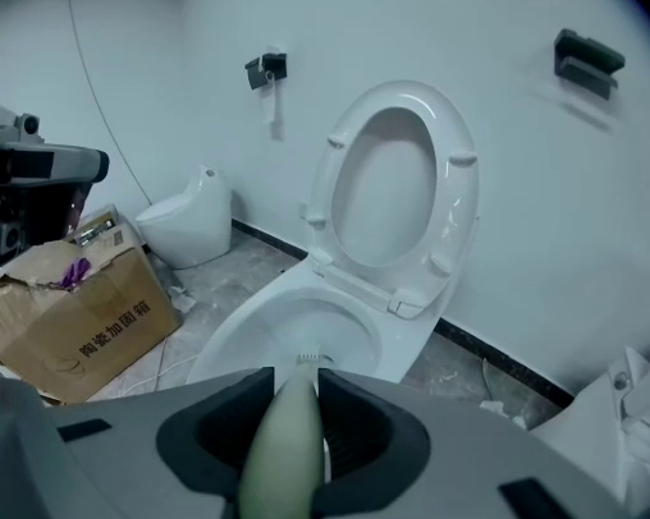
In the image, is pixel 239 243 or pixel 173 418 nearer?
pixel 173 418

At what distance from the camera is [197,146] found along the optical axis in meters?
1.38

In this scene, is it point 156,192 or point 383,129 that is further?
point 156,192

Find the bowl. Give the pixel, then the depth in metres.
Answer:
[265,322], 0.442 metres

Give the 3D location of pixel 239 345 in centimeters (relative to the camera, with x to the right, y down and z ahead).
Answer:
(-18.1, 18.6, 36.7)

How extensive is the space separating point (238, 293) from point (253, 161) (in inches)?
32.15

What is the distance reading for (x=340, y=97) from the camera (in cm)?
63.8

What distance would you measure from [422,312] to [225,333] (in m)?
0.44

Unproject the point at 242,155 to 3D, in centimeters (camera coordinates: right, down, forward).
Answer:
(-52.5, -69.9, 113.2)

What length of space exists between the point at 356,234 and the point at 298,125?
675 millimetres

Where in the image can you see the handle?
[284,455]

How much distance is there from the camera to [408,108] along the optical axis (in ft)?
0.98

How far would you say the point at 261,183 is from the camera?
1155 mm

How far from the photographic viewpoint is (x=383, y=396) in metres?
0.07

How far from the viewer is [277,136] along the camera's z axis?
90.7 centimetres

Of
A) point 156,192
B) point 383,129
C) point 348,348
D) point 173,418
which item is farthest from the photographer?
point 156,192

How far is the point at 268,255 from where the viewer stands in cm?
132.5

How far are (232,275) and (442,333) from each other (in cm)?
120.8

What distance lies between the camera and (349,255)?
0.44m
